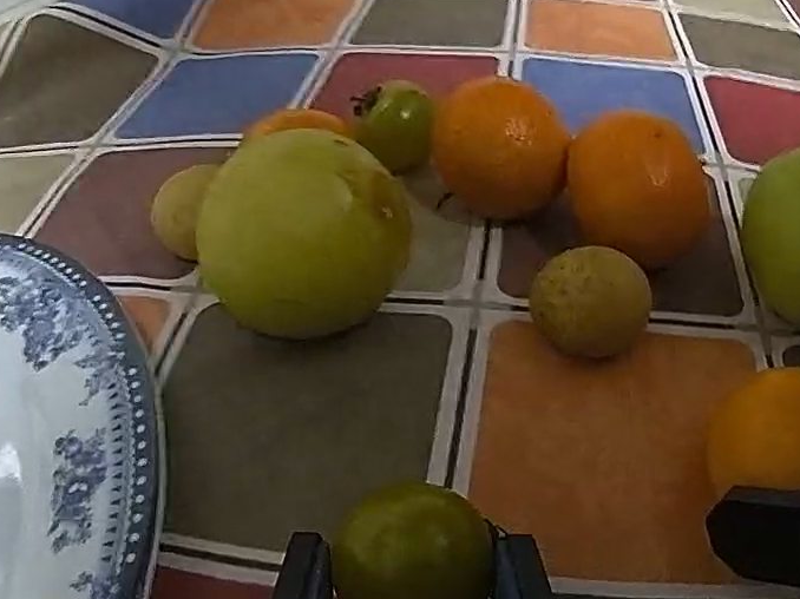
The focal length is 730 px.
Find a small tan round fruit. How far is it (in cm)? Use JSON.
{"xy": [592, 297], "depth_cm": 16.1}
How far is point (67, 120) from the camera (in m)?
0.268
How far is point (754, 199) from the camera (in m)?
0.164
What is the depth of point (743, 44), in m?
0.295
